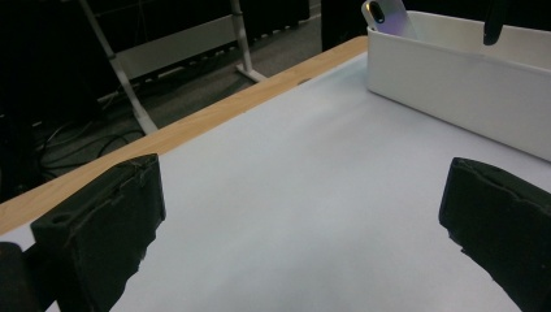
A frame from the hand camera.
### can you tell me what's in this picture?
it shows a mostly empty white tabletop with a wooden edge, a white bin at the top right with something light purple sticking out, and two dark gripper fingers at the sides.

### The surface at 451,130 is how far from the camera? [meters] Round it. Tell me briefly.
Roughly 0.35 m from the viewpoint.

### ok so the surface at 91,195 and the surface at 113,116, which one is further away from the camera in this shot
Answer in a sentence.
That's the surface at 113,116.

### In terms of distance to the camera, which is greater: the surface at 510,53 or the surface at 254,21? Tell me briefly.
Probably the surface at 254,21.

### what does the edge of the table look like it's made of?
it looks like wood.

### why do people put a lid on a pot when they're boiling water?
it keeps the heat in so the water boils faster.

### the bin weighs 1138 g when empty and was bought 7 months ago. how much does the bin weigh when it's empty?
it weighs 1138 g.

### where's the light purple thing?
it's in the white bin, at the left end.

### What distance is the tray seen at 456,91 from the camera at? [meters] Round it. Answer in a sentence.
That's 0.32 m.

